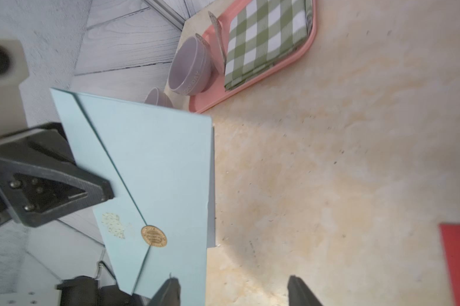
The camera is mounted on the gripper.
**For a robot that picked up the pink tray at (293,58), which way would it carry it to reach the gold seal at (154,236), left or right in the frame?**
left

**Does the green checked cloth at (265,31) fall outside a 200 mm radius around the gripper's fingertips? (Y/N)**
Y

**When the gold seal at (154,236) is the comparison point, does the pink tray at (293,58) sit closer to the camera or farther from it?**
farther

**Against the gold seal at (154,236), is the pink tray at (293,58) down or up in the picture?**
up

